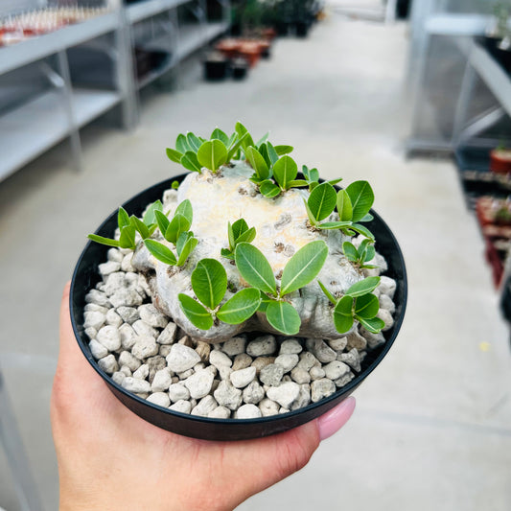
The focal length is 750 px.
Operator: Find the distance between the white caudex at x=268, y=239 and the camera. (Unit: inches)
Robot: Approximately 12.5 in.
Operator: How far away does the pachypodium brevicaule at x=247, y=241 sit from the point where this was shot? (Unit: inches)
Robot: Looks like 12.0 in.
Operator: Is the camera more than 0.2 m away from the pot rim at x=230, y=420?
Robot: Yes.
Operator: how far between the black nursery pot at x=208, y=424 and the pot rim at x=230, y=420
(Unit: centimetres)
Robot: ~1.1 cm
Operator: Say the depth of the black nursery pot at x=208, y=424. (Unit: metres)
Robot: Roughly 0.298 m from the viewpoint.
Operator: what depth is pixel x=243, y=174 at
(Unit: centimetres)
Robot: It's roughly 34.4 cm from the lens.
